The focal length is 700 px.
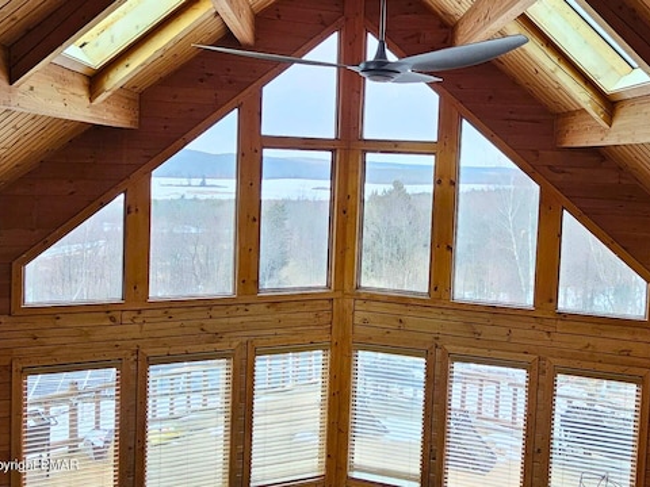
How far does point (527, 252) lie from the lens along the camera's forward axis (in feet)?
19.7

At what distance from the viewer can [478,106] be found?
598 cm

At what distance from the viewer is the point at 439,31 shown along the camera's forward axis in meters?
5.96

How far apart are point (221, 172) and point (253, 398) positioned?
2.03 meters

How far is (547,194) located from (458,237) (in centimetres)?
86

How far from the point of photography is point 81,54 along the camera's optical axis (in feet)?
14.3

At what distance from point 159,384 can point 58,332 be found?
3.03 feet

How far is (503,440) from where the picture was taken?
6.15m

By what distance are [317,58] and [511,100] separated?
1.75 metres

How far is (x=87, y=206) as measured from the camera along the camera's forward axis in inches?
224

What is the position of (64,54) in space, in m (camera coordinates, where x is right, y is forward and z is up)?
(-1.48, 4.10, 1.08)

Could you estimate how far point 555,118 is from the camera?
19.0 feet

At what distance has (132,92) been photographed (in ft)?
18.3

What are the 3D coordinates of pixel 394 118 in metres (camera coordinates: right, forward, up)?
(0.63, 6.29, 1.13)

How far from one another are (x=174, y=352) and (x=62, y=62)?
107 inches

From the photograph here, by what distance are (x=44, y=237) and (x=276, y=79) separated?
232 centimetres

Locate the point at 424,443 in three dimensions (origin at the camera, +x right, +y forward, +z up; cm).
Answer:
(91, 636, -182)

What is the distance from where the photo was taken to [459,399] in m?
6.25
